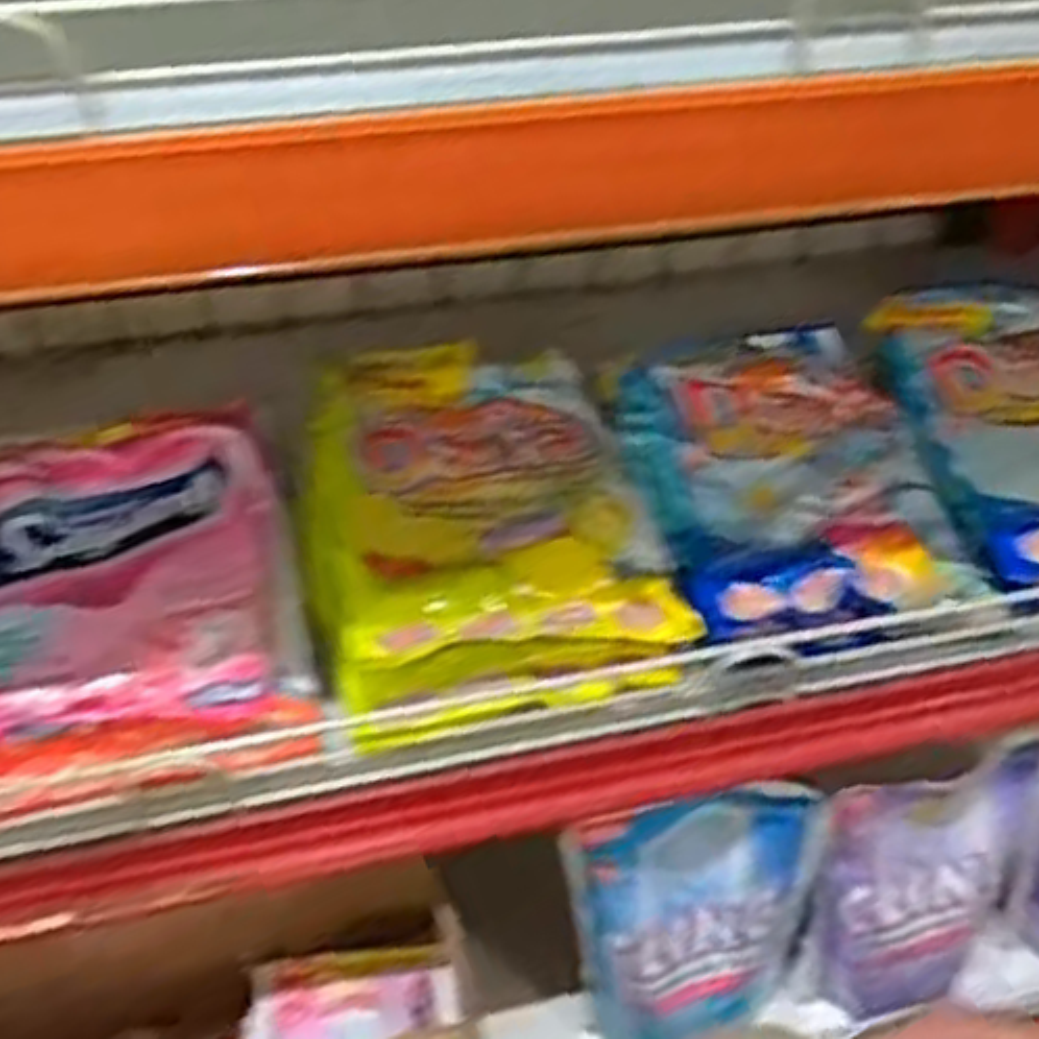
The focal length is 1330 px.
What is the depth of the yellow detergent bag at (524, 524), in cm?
63.1
